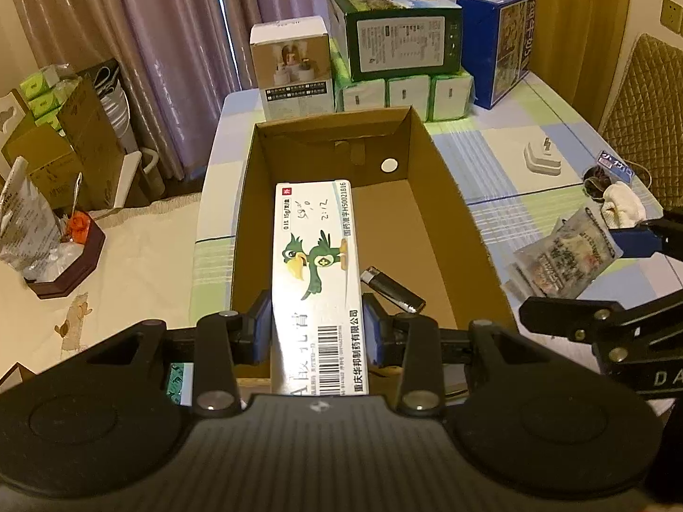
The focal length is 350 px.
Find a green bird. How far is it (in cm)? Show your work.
Location: (321, 256)
Endpoints: (289, 271), (346, 245)
Span in pixels = sqrt((346 - 289)**2 + (271 - 245)**2) = 63 px
Actual span ~ 2.8 cm
Distance from the camera = focal length * actual span / span in pixels = 350 * 2.8 / 63 = 15.6 cm
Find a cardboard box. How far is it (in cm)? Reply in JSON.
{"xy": [499, 16], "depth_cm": 50.2}
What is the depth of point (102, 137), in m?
1.132
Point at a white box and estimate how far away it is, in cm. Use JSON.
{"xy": [319, 343], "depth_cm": 13.3}
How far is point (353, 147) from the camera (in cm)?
47.8
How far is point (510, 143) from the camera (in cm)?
57.0
